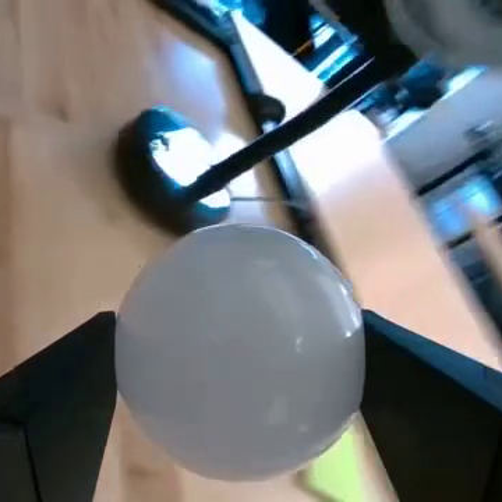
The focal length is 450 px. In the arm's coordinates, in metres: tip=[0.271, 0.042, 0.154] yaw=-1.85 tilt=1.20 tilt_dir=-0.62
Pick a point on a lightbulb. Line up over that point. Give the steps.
Lightbulb: pixel (237, 347)
Where the gripper would land: (237, 330)
Error right in the image ≈ -0.009 m
Error up in the image ≈ -0.012 m
Image right, in the arm's axes = (cos(yaw), sin(yaw)) = (cos(-1.85), sin(-1.85)) = (-0.276, -0.961)
Image up, in the arm's axes = (-sin(yaw), cos(yaw)) = (0.961, -0.276)
Move = error right · image right + error up · image up = -0.009 · (-0.276, -0.961) + (-0.012) · (0.961, -0.276) = (-0.009, 0.012) m
Goal = tip + move = (0.271, 0.042) + (-0.009, 0.012) = (0.262, 0.054) m
Distance to move = √((-0.009)² + 0.012²) = 0.015 m
Lined up before moving (within 0.02 m)? 0.015 < 0.02, so yes
